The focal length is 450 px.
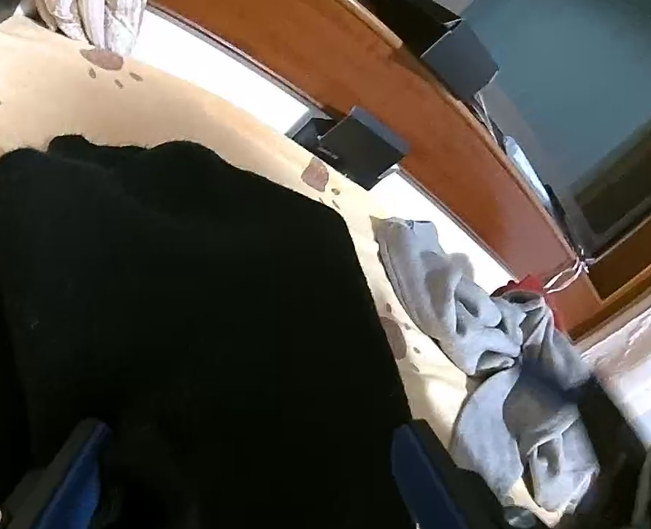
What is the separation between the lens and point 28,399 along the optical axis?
0.303ft

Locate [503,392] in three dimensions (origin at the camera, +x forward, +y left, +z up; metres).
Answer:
(0.468, -0.207, -0.138)

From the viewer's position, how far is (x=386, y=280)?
0.44 metres

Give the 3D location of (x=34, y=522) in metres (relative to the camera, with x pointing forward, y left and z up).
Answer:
(0.054, 0.047, -0.043)

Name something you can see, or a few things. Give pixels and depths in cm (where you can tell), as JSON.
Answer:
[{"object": "black garment", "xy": [189, 321]}, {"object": "crumpled grey garment", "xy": [503, 335], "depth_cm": 46.5}, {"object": "wooden window sill", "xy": [335, 14]}]

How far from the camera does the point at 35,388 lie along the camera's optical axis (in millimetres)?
94

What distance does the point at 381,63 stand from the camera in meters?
0.42

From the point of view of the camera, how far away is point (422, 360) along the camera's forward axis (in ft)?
1.29

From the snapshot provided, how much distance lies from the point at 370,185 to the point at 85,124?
33.7cm

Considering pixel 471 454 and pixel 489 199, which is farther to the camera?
pixel 489 199

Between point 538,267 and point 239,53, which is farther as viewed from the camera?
point 538,267

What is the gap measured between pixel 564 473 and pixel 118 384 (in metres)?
0.50

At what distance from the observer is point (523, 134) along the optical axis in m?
0.65

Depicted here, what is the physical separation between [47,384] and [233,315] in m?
0.07

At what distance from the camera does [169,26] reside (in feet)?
1.16

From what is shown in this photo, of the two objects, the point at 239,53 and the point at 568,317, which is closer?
the point at 239,53

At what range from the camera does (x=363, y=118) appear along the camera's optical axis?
43.6cm

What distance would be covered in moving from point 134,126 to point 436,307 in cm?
30.4
